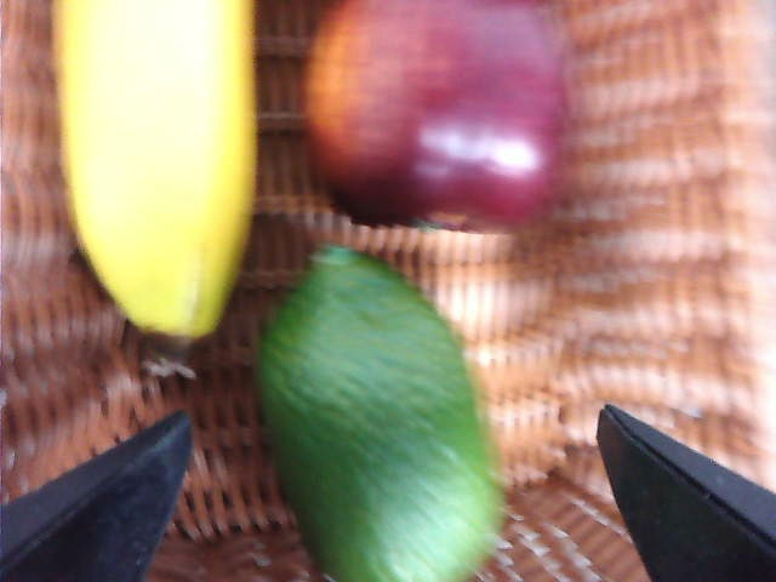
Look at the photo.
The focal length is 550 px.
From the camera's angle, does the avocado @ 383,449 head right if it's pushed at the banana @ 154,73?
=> No.
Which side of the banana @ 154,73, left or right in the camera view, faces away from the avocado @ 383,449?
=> Left.
